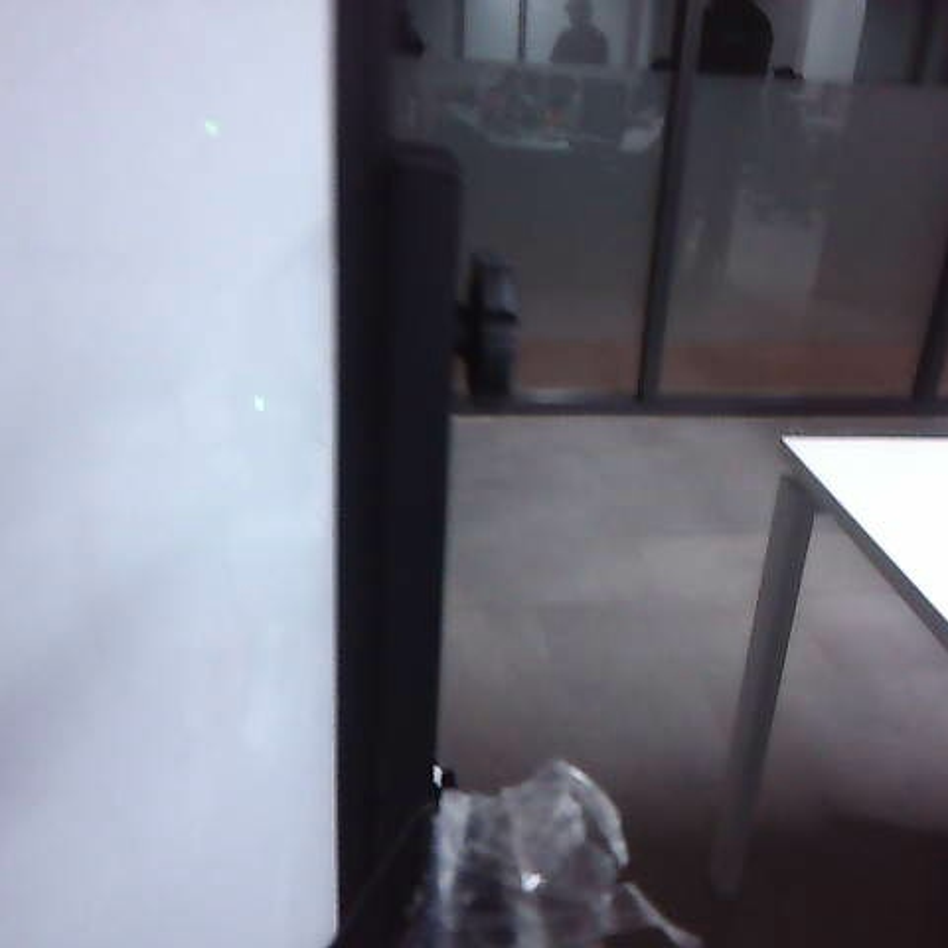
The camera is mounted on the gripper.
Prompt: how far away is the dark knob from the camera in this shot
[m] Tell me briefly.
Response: 0.268 m, roughly.

